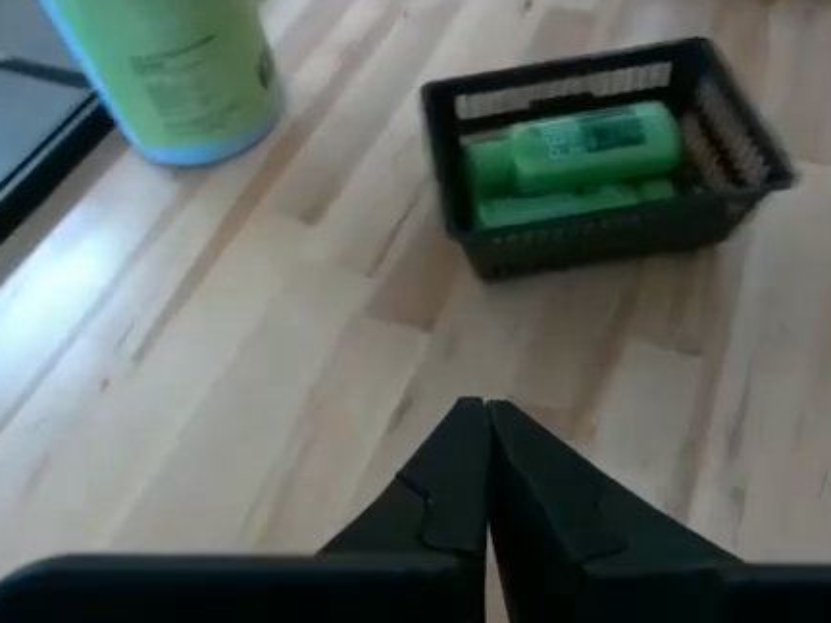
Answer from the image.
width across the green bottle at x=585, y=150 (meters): 0.034
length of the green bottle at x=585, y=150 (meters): 0.101
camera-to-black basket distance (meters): 0.332
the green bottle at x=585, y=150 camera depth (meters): 0.298
